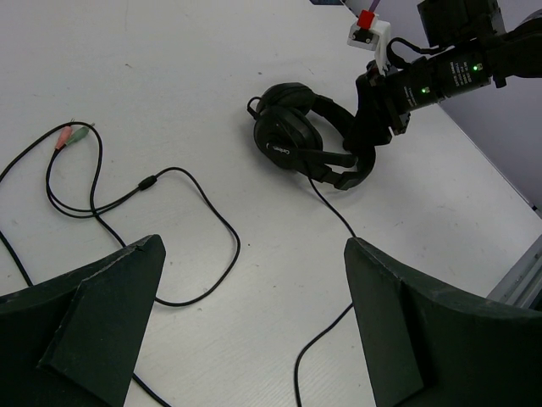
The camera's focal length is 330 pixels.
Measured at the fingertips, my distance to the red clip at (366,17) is 38.0 centimeters.
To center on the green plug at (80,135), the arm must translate left.
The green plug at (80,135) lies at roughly 37.5 centimeters from the camera.
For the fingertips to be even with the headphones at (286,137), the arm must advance 25.1 centimeters.
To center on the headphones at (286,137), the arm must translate right.
